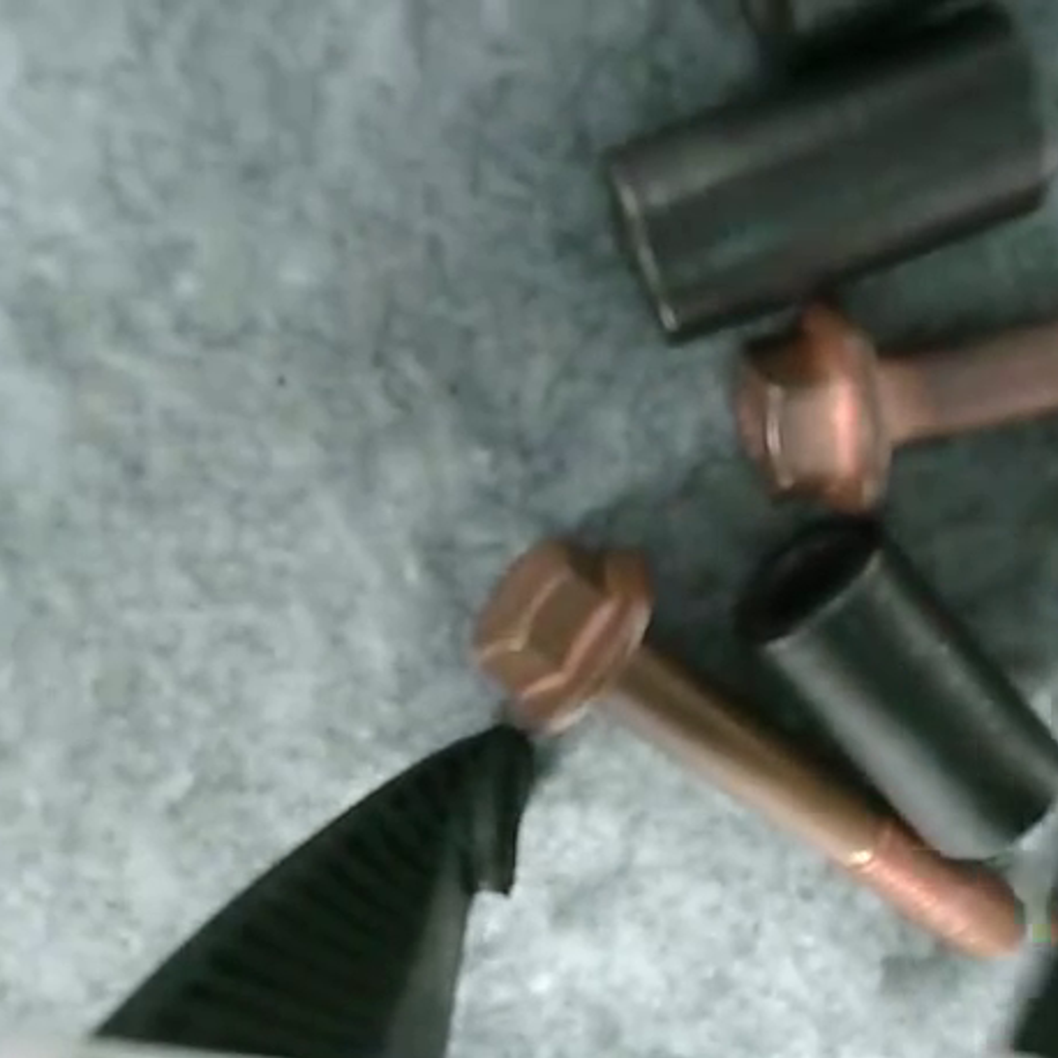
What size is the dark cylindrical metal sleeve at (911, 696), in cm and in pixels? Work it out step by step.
True span ≈ 3.7 cm
Edge pixels: (782, 548), (1027, 828)
Span in the image = √((1027 - 782)² + (828 - 548)²) = 372 px
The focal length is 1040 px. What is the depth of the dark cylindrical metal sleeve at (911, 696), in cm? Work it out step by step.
Distance from the camera = focal length · true span / span in the image = 1040 · 3.7 / 372 = 10.3 cm
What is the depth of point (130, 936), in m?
0.12
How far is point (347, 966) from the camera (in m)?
0.09
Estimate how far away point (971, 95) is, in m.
0.08
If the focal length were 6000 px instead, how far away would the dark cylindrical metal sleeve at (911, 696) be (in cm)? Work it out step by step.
Distance from the camera = focal length · true span / span in the image = 6000 · 3.7 / 372 = 59.7 cm
